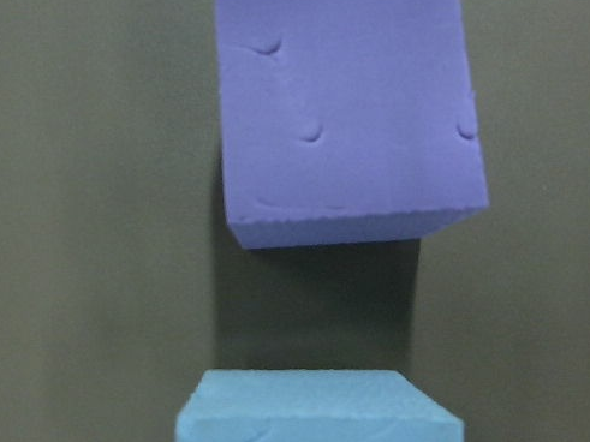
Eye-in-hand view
How far do you reckon the spot at 107,240 is from the spot at 480,64? Measure in cm.
~13.5 cm.
distance camera the spot at 183,333
Measure in cm.
~17.2 cm.
From this vantage point, how far off is the spot at 107,240? Measure in cm.
~17.4 cm.
Range to the spot at 52,175? Measure in cm.
~17.5 cm.
distance the spot at 52,175 and the spot at 0,113
Measure in cm.
~2.8 cm.
How far from the camera would you say the spot at 572,246 is? Measure in cm.
~18.2 cm.
